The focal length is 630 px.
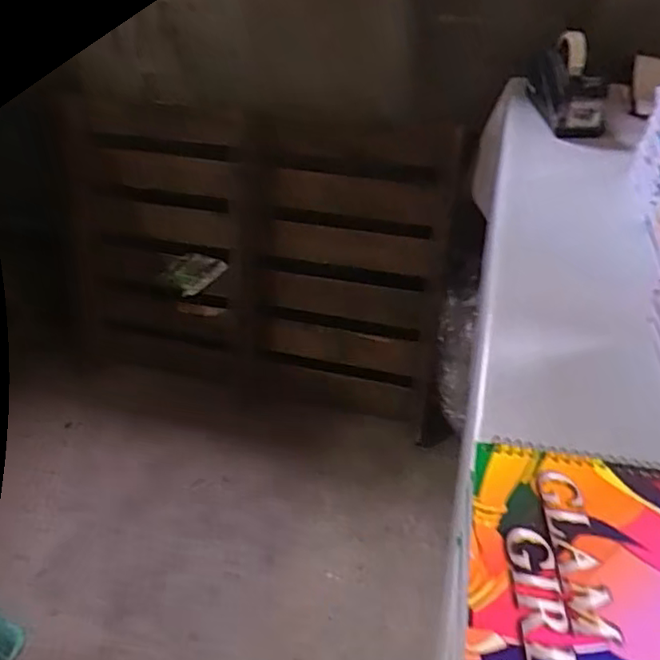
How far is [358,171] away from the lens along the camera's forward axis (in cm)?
139.0

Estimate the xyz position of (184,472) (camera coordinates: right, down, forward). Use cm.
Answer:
(-33.4, 32.9, 144.8)

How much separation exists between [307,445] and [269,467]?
10.8 cm

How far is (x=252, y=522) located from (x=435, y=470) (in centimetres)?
42.3

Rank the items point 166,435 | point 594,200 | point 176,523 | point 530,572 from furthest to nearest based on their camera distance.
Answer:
point 166,435 → point 176,523 → point 594,200 → point 530,572

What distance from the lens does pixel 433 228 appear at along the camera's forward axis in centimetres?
136.1

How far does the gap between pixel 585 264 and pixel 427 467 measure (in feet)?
2.790

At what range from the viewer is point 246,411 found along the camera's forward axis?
5.140 ft

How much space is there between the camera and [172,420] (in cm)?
155.4

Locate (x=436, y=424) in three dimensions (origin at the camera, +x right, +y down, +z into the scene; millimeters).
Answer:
(248, 220, 1461)

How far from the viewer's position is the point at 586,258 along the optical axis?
682mm

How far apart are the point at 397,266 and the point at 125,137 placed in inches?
27.19

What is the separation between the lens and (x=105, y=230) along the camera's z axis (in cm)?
154.8

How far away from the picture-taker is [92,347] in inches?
63.62

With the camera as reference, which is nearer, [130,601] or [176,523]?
[130,601]

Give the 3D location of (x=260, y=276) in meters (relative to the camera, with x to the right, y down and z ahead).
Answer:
(-0.166, -0.129, 1.506)

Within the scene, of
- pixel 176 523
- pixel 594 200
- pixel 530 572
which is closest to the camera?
pixel 530 572

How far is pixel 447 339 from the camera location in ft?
4.433

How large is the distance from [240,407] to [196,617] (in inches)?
20.16

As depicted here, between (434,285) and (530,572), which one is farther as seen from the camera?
(434,285)

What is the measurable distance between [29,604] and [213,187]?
36.85 inches

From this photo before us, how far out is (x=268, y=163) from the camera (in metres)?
1.350

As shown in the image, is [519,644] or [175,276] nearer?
[519,644]
